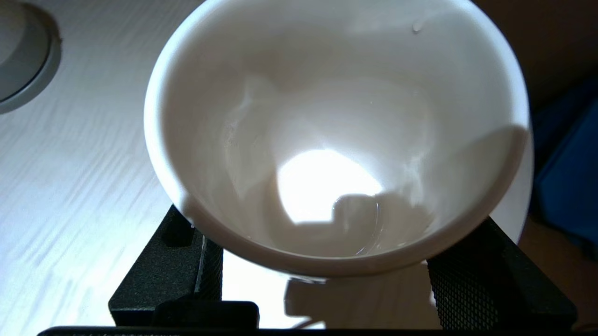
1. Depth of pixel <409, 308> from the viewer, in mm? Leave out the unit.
252
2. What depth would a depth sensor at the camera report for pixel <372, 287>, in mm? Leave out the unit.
260
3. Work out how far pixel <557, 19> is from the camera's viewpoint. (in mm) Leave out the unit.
486
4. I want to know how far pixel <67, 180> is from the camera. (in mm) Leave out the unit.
327
